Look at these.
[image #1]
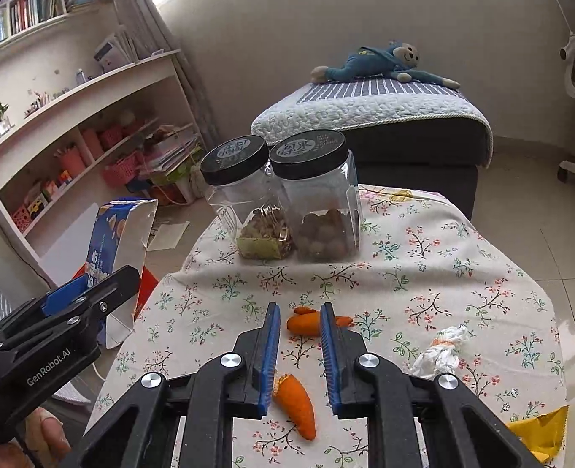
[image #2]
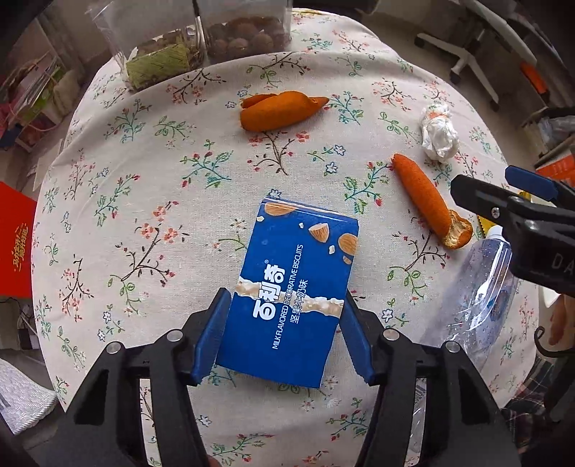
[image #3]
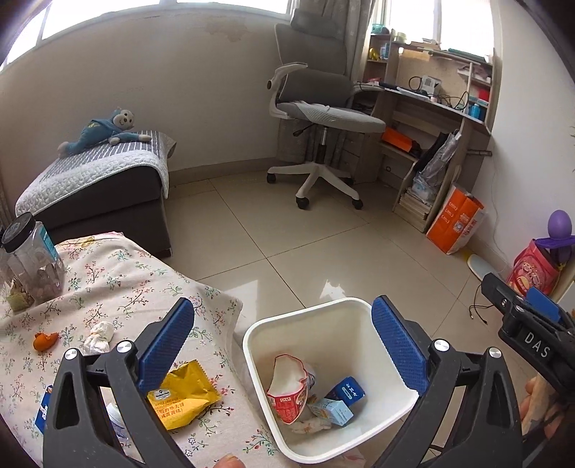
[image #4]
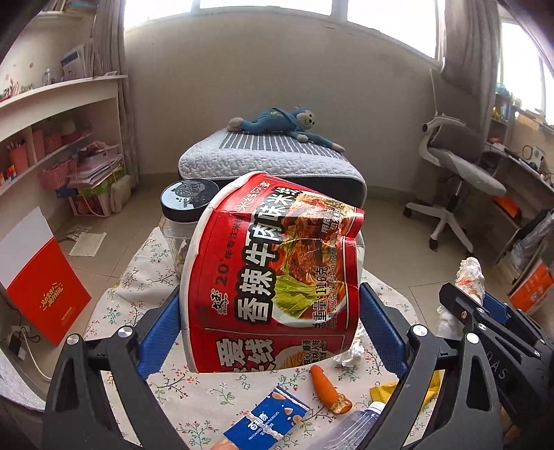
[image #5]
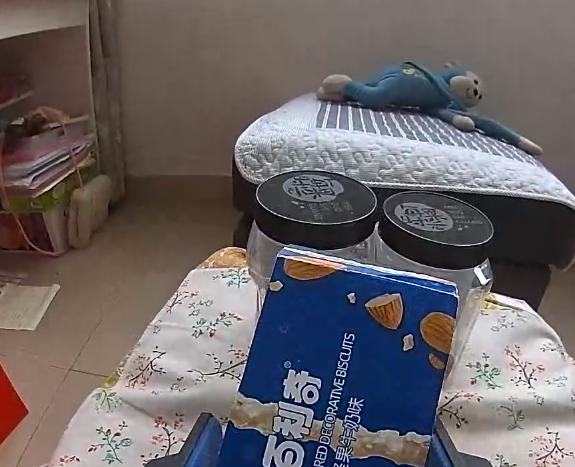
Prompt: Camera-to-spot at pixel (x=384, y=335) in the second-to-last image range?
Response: 7.5 centimetres.

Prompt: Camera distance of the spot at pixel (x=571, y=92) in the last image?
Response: 97.1 centimetres.

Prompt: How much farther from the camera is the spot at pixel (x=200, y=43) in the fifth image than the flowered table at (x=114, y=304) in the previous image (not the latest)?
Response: 79.6 centimetres.

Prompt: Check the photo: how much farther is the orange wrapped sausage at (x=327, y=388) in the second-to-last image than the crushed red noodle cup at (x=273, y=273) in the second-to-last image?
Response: 11.9 centimetres.

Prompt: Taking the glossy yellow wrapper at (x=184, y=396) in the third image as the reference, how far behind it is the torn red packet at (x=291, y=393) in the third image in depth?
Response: 11.3 centimetres.

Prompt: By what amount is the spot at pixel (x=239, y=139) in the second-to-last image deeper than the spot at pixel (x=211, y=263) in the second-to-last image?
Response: 61.5 centimetres.

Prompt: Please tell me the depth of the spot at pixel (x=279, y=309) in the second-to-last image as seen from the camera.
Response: 9.2 centimetres.

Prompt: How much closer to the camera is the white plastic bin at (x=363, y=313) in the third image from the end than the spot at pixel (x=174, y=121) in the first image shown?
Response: 83.1 centimetres.

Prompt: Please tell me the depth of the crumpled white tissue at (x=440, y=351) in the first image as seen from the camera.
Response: 19.0 centimetres.

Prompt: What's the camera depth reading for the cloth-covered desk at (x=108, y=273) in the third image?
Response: 31.1 centimetres.

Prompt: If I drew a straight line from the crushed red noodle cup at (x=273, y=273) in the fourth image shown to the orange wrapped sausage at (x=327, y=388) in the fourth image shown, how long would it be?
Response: 23.3 centimetres.

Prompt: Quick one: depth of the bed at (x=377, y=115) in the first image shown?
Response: 47.2 centimetres.

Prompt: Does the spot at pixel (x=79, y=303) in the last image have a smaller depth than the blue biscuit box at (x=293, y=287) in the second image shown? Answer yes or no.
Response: No.

